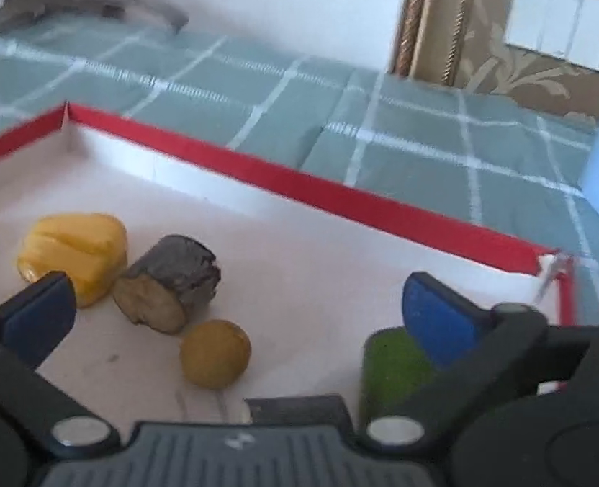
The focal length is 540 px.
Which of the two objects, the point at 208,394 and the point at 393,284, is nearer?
the point at 208,394

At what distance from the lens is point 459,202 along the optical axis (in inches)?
14.33

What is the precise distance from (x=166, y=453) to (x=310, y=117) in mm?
404

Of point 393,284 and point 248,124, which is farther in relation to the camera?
point 248,124

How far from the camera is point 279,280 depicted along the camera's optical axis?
26.6cm

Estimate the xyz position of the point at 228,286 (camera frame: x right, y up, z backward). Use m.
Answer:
(-0.034, -0.021, -0.258)

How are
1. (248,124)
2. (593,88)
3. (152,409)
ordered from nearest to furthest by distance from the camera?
(152,409)
(248,124)
(593,88)

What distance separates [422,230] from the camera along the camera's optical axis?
0.918 ft

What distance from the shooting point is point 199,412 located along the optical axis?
0.657ft

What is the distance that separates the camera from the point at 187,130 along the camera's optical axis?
0.386m

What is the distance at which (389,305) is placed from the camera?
26.5 centimetres

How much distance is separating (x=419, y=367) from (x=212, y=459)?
0.493ft

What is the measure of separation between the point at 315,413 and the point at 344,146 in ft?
0.877

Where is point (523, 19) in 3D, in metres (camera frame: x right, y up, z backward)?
(0.277, 0.255, -0.565)

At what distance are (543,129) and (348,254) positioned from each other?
33.4cm

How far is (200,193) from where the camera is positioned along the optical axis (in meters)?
0.309

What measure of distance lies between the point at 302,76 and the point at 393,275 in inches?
11.89

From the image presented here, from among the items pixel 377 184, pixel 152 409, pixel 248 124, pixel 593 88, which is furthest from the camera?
pixel 593 88

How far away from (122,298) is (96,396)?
44 mm

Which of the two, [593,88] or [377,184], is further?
[593,88]

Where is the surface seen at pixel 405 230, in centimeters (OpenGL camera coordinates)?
(5.6, 0.6, -28.2)

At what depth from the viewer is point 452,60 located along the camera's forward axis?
607mm

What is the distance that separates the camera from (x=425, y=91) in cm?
54.7
